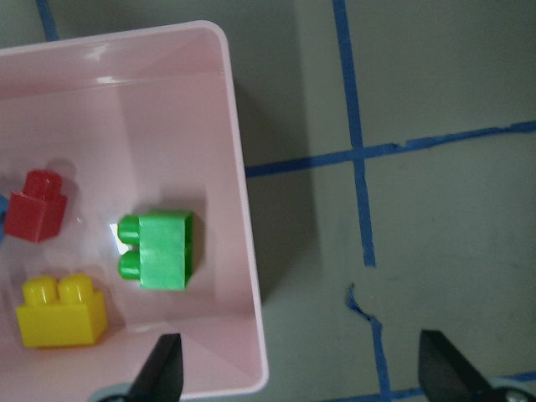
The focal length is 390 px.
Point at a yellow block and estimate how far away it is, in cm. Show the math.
Location: (64, 313)
Edges: (60, 281), (63, 345)
Apparent size = sqrt((63 - 60)^2 + (345 - 281)^2) = 64 px
Actual size ≈ 5.6 cm
Distance = focal length * actual size / apparent size = 390 * 5.6 / 64 = 34.1 cm
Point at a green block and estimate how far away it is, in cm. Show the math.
Location: (159, 263)
Edges: (154, 210), (154, 289)
Apparent size = 289 - 210 = 79 px
Actual size ≈ 6.6 cm
Distance = focal length * actual size / apparent size = 390 * 6.6 / 79 = 32.6 cm
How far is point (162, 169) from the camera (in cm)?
34.3
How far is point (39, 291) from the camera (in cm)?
33.9
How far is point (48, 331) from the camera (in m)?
0.338
